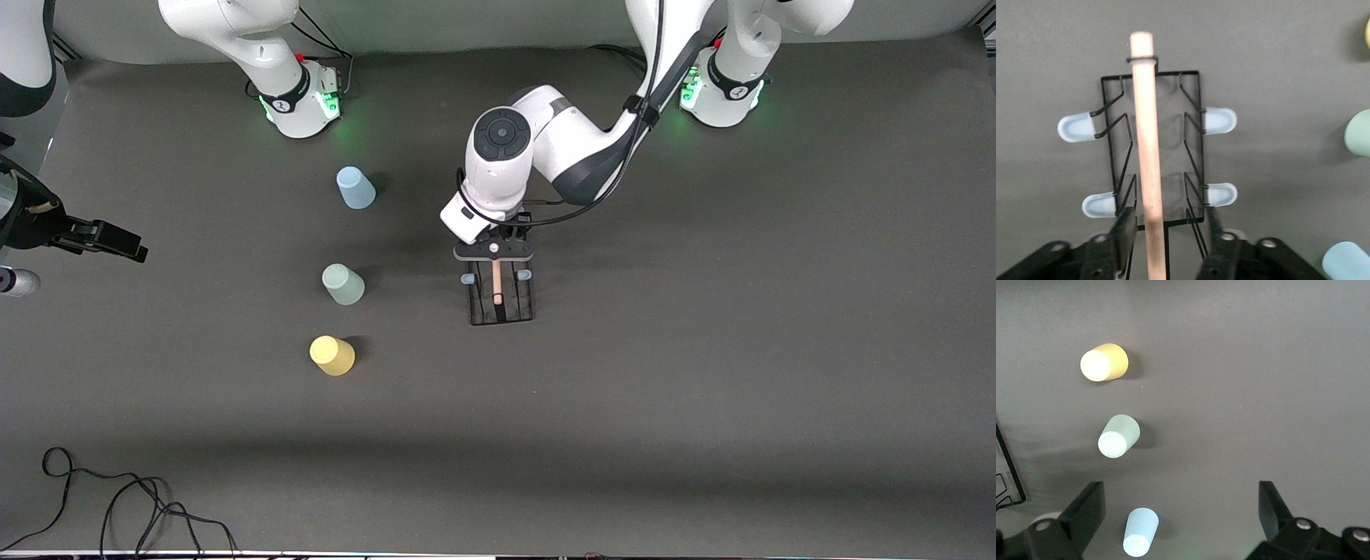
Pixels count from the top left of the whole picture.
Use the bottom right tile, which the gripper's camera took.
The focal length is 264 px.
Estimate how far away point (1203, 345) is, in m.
0.55
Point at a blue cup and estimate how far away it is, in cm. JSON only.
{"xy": [1141, 532], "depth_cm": 56.9}
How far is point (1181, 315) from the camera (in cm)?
53.9
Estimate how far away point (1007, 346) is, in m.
0.55
